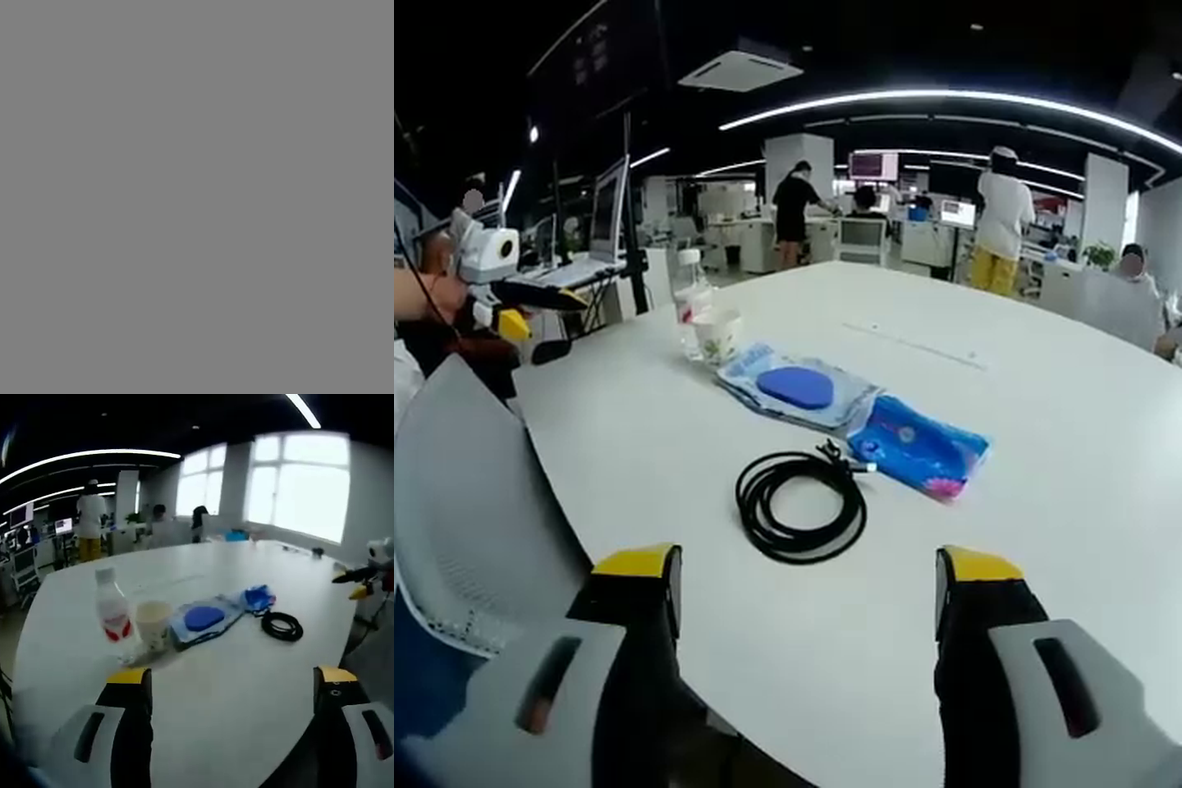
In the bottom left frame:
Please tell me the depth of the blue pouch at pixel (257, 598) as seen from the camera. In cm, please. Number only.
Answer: 51.0
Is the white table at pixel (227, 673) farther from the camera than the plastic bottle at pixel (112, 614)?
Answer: yes
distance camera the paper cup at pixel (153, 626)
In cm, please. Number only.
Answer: 28.9
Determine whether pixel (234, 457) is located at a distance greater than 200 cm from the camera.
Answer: yes
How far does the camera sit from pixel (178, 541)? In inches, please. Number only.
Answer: 73.3
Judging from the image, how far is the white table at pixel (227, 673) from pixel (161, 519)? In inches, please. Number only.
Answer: 92.9
